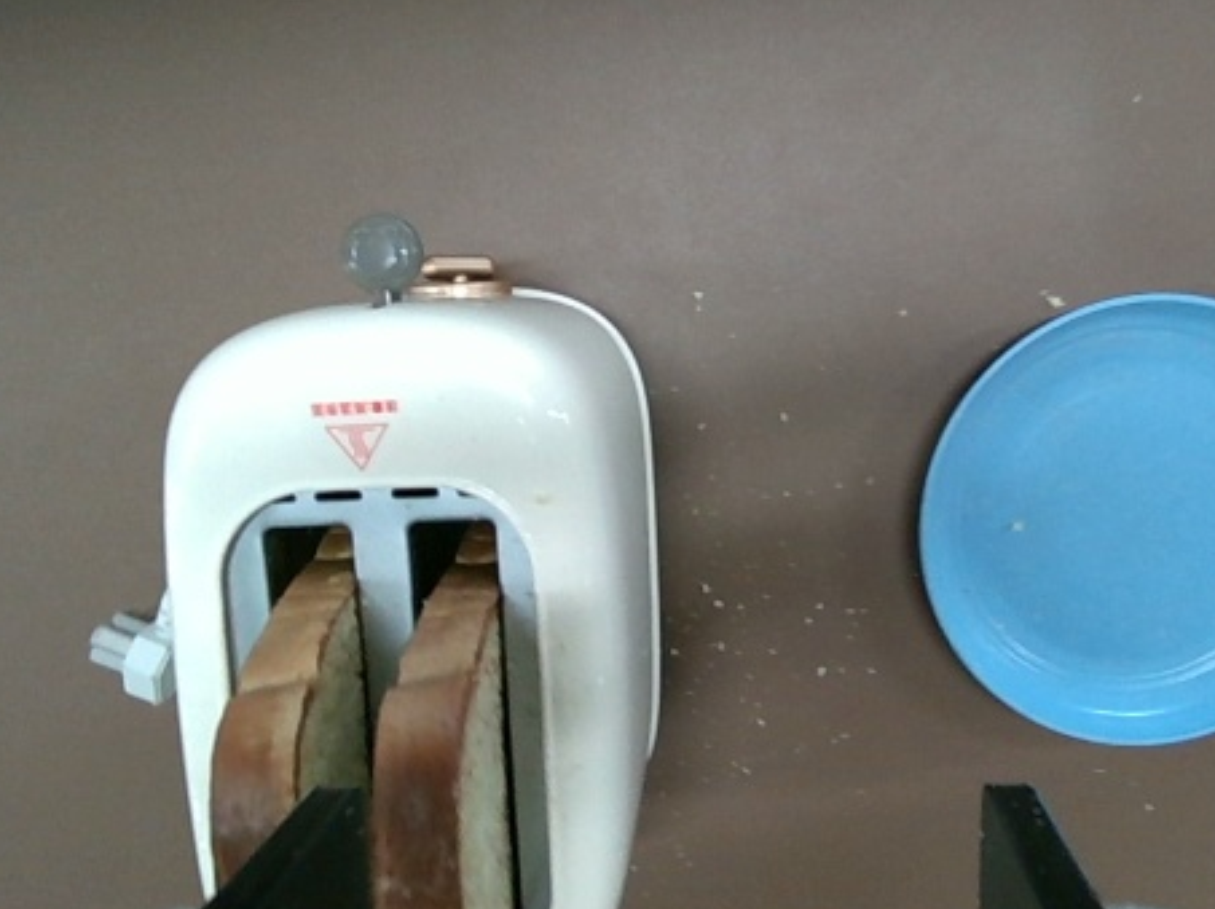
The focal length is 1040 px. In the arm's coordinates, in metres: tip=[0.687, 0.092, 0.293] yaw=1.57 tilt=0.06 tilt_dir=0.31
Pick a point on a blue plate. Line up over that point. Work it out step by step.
Blue plate: pixel (1154, 516)
Going straight down, the gripper lands at: (708, 456)
Offset right in the image ≈ 0.199 m
Offset up in the image ≈ -0.030 m
Image right, in the arm's axes = (cos(yaw), sin(yaw)) = (cos(1.57), sin(1.57)) = (0.001, 1.000)
Image up, in the arm's axes = (-sin(yaw), cos(yaw)) = (-1.000, 0.001)
Move = offset right × image right + offset up × image up = 0.199 × (0.001, 1.000) + (-0.030) × (-1.000, 0.001) = (0.030, 0.199) m
Goal = tip + move = (0.687, 0.092) + (0.030, 0.199) = (0.717, 0.291) m
Length of the move = √(0.030² + 0.199²) = 0.201 m
Lined up before moving (within 0.02 m)? 0.201 ≥ 0.02, so no
